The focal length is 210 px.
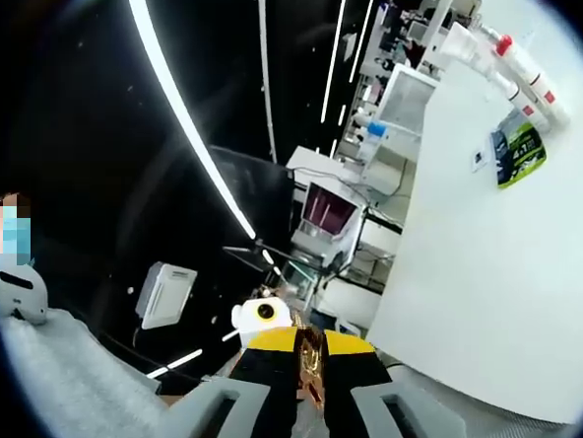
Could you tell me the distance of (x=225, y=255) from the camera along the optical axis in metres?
4.04

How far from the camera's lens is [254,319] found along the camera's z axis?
232 mm

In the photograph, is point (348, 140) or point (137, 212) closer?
point (137, 212)

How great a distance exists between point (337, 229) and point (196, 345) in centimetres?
492.9

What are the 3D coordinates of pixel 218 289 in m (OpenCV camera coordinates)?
(-1.648, 1.526, 4.231)

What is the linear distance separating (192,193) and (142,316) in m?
1.80

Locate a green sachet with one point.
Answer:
[519, 149]

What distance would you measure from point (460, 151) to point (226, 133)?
2.91 metres

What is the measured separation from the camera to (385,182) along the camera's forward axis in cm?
348.3

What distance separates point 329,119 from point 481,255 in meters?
5.91

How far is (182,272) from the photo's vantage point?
254.1cm

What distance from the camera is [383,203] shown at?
13.434 feet

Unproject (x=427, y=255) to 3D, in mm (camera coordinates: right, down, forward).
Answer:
(301, 76, 385)

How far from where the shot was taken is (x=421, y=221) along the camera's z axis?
49.2 centimetres

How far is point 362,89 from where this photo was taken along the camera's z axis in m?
4.68

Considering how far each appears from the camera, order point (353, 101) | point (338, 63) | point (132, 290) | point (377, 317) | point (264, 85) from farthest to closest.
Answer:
point (353, 101) → point (338, 63) → point (264, 85) → point (132, 290) → point (377, 317)

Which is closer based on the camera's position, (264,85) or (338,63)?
(264,85)

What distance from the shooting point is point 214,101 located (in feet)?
7.17
